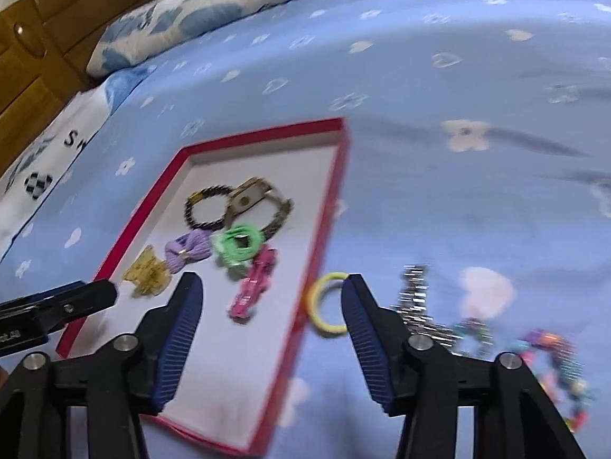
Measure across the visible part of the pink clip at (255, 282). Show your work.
True span: about 5.8 cm
Edge pixels: (236, 320), (273, 248)
Span in the image = sqrt((273 - 236)^2 + (320 - 248)^2) = 81 px
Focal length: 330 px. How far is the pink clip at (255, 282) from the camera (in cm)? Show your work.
Depth = focal length * true span / span in the image = 330 * 5.8 / 81 = 23.6 cm
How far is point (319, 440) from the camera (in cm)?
13.8
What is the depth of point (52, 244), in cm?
44.0
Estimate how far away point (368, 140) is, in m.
0.294
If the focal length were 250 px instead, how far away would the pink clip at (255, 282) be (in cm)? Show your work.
Depth = focal length * true span / span in the image = 250 * 5.8 / 81 = 17.9 cm
